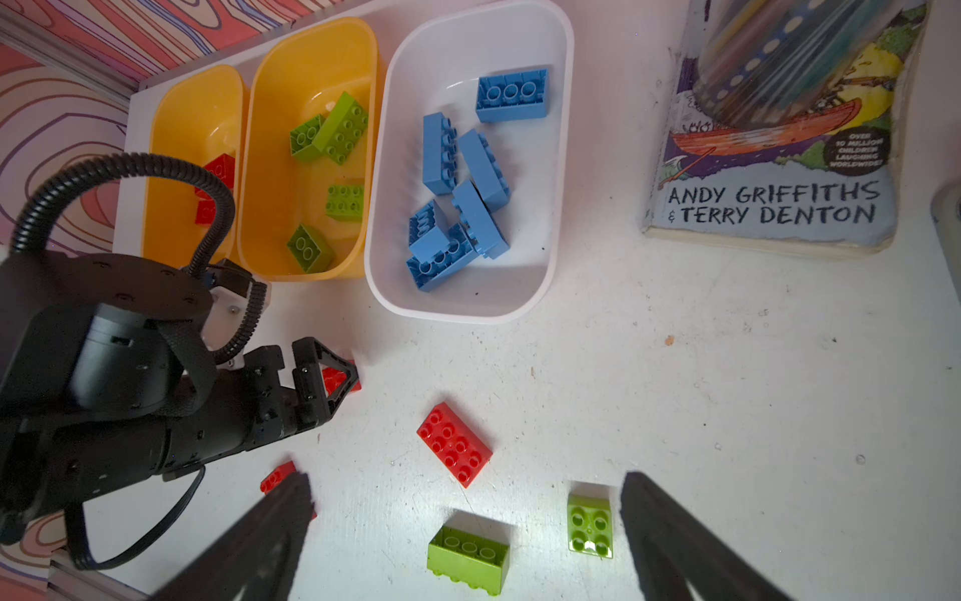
From the camera's view, if a tape measure were pulled out from the book to reach the gripper, which way would it extend, right or left?
Answer:
left
Were the photo reflected across its vertical midline, where would the book end up, left or right?
Answer:
left
If the right side of the image is trimmed away right up to the gripper, is the small lime green brick at (588,512) removed?
Answer:
yes
